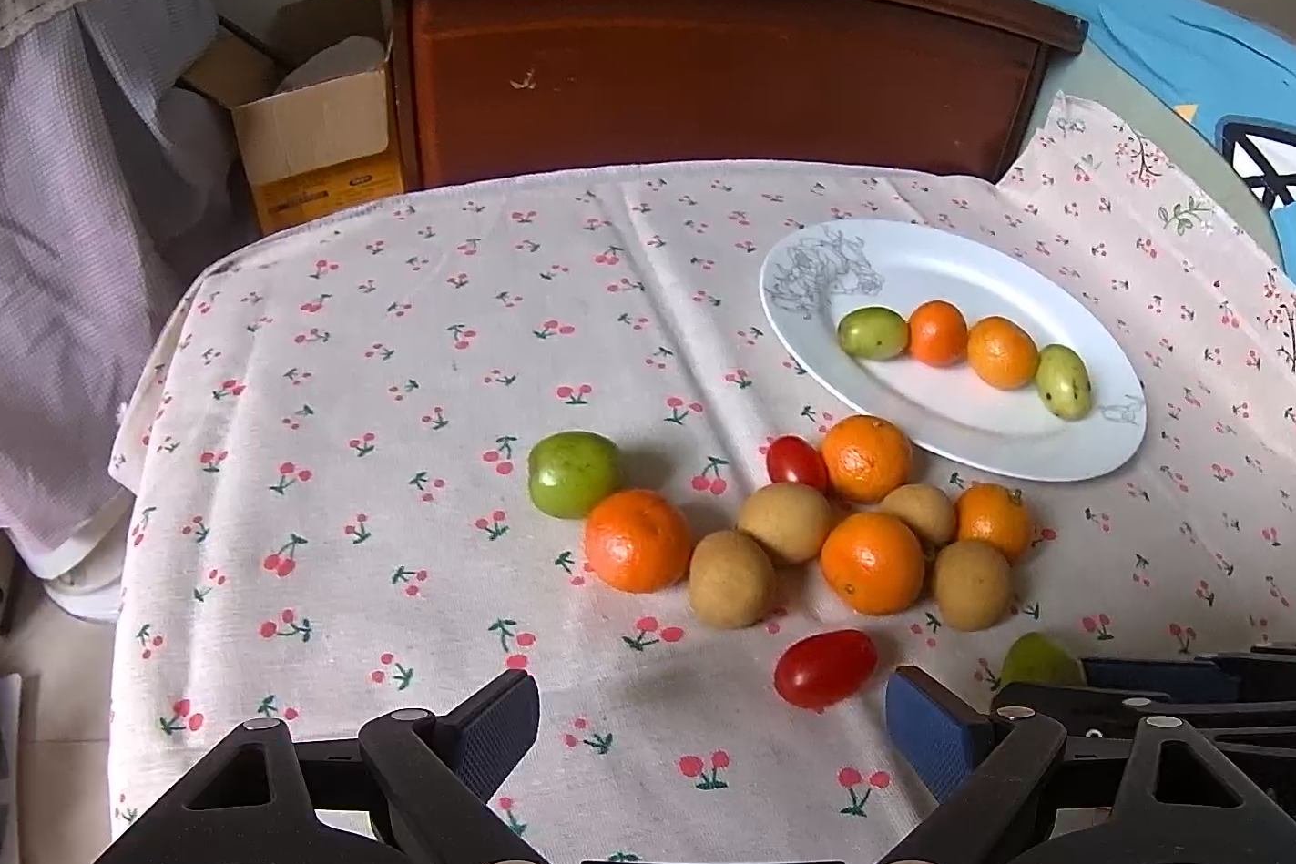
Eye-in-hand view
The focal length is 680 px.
the red cherry tomato at (822, 668) length - 3.2 centimeters
